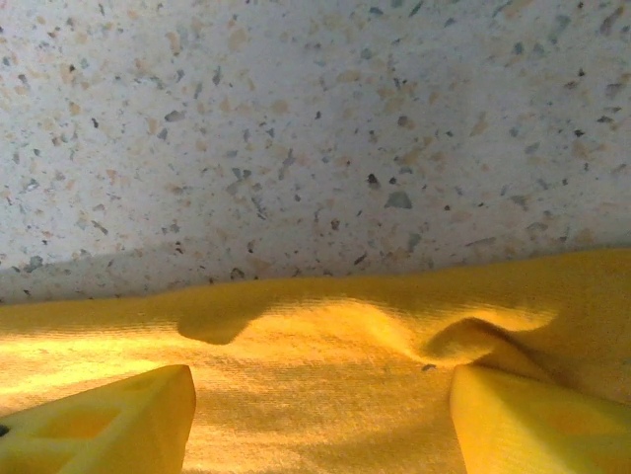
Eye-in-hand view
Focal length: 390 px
How much distance separates the camera from the spot at (x=533, y=76) (metres)?
=> 0.073 m
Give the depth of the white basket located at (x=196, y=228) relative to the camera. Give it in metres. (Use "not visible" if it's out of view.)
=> not visible
How far is it from the spot at (x=501, y=236) over to the spot at (x=133, y=33) (metres)?
=> 0.092 m
